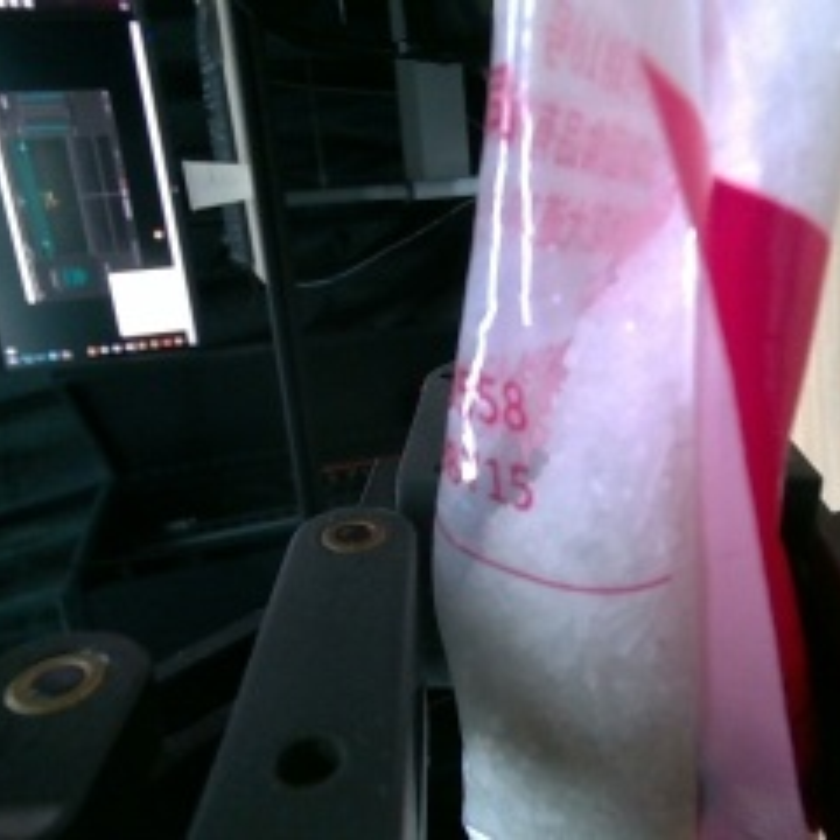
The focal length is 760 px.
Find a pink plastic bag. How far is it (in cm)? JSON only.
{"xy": [670, 113], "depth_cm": 6.3}
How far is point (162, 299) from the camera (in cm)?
182.9
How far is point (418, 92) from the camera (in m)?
1.605
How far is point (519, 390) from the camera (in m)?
0.070
